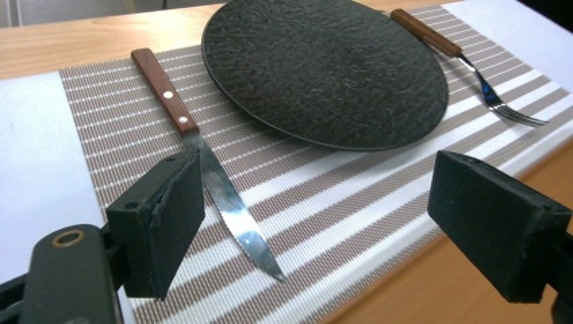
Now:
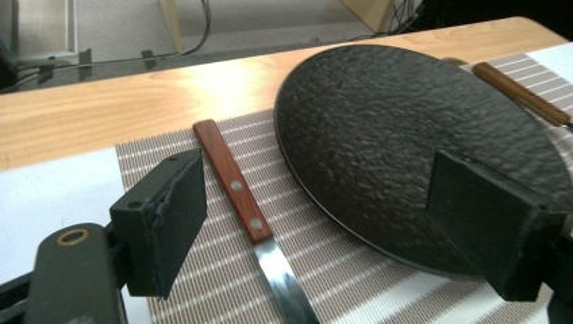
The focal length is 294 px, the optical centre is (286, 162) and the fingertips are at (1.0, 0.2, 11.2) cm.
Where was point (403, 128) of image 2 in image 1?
[320, 57]
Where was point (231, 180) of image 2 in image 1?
[164, 91]
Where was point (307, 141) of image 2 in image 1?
[231, 61]
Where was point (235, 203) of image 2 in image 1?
[167, 107]
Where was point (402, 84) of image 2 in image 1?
[322, 23]
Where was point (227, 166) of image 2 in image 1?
[161, 82]
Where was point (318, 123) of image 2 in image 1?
[243, 50]
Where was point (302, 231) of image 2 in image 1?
[226, 131]
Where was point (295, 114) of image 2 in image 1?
[222, 41]
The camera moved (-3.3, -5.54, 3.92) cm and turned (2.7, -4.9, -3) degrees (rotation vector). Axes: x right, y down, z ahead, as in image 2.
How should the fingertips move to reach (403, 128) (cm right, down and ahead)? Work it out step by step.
Same point in image 1: (320, 57)
Lens distortion: small
With the camera's turn undone = (320, 57) rotated by (-2.7, 4.9, 3) degrees = (350, 74)
Disparity in y = 74 - 128 = -54 px
Pixels from centre = 74 - 162 = -88 px
Depth = (focal length · move down - pixels from centre · move ahead) / disparity = (294 · (-5.54) - (-88) · 3.92) / (-54) = (-1628.76 - (-344.96)) / (-54) = -1283.8 / (-54) = 23.8 cm
Right of the camera = (x - centre x) · depth / focal length = (403 - 286) · 23.8 / 294 = 9.5 cm
Down from the camera = (y - centre y) · depth / focal length = (128 - 162) · 23.8 / 294 = -2.8 cm
Offset = (right, down, depth) - fingertips = (9.5, -2.8, 23.8) - (1.0, 0.2, 11.2) = (8.5, -3.0, 12.6) cm
Between the fingers? no
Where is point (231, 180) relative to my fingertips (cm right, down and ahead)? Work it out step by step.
Same point in image 1: (164, 91)
Lens distortion: small
With the camera's turn undone = (164, 91) rotated by (-2.7, 4.9, 3) degrees = (197, 102)
Disparity in y = 102 - 180 = -78 px
Pixels from centre = 102 - 162 = -60 px
Depth = (focal length · move down - pixels from centre · move ahead) / disparity = (294 · (-5.54) - (-60) · 3.92) / (-78) = (-1628.76 - (-235.2)) / (-78) = -1393.56 / (-78) = 17.9 cm
Right of the camera = (x - centre x) · depth / focal length = (231 - 286) · 17.9 / 294 = -3.3 cm
Down from the camera = (y - centre y) · depth / focal length = (180 - 162) · 17.9 / 294 = 1.1 cm
Offset = (right, down, depth) - fingertips = (-3.3, 1.1, 17.9) - (1.0, 0.2, 11.2) = (-4.3, 0.9, 6.7) cm
Between the fingers? no
